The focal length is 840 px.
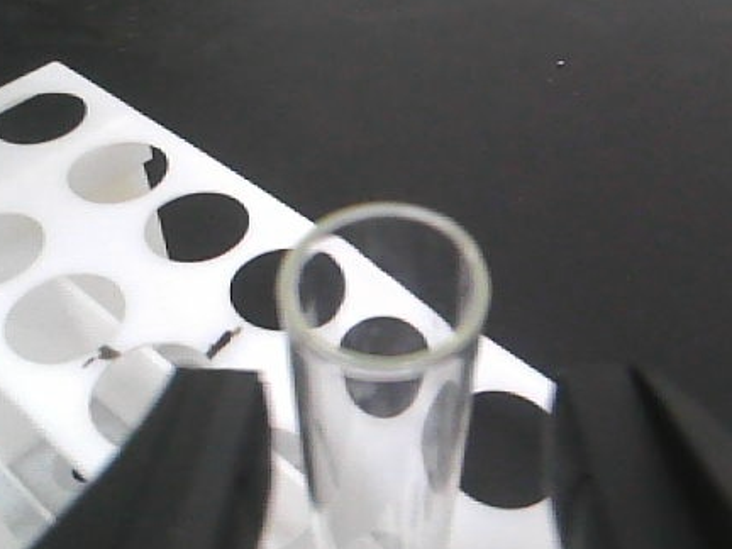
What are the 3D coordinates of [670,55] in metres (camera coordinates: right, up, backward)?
(0.151, 0.109, -0.401)

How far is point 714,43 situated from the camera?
408 millimetres

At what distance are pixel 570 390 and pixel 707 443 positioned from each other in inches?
0.77

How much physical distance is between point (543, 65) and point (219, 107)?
0.156 meters

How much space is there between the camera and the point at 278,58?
15.69 inches

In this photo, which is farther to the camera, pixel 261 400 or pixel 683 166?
pixel 683 166

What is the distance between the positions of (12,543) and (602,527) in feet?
0.507

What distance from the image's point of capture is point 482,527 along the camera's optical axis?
0.149 meters

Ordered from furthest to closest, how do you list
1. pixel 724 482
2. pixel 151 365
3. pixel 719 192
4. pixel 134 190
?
pixel 719 192, pixel 134 190, pixel 151 365, pixel 724 482

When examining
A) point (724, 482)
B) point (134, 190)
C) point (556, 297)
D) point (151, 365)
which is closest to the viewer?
point (724, 482)

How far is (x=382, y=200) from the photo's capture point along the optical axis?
0.335 metres

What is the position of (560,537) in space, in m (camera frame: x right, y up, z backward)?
(0.024, -0.032, -0.105)

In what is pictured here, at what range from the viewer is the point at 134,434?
0.330 feet

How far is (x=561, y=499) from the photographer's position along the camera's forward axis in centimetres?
10.2

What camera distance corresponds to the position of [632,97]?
38.0cm

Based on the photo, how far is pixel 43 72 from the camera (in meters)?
0.231

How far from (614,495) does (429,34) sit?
35.2cm

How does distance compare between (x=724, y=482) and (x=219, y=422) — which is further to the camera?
(x=219, y=422)

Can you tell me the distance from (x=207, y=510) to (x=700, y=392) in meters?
0.226

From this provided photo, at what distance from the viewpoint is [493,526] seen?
15.0 centimetres

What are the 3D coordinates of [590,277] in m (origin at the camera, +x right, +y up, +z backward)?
(0.084, -0.001, -0.310)

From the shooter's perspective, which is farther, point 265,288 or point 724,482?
point 265,288

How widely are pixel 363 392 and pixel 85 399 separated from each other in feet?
0.299
